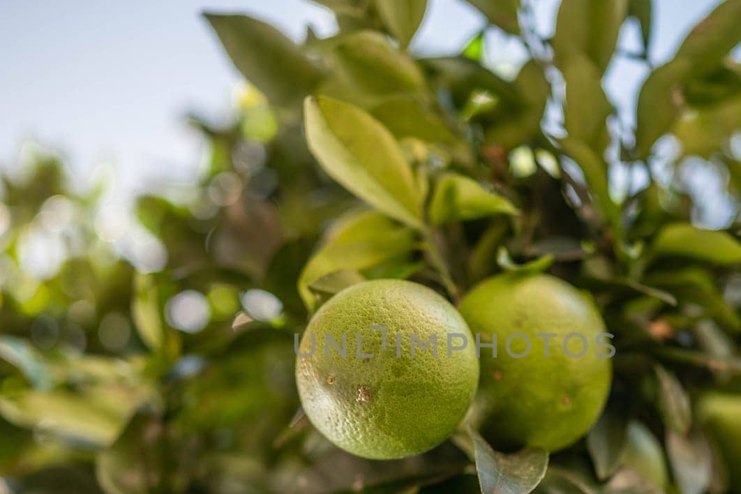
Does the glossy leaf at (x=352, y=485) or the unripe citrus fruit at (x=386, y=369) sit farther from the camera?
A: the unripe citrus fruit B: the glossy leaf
B
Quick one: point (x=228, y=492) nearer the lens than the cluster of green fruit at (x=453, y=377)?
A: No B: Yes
A
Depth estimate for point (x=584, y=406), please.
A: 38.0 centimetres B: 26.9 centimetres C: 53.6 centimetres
A
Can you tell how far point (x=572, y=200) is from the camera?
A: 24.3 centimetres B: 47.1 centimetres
B
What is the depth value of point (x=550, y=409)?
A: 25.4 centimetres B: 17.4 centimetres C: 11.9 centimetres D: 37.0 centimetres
D
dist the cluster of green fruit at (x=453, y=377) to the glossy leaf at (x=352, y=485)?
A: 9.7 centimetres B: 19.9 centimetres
A
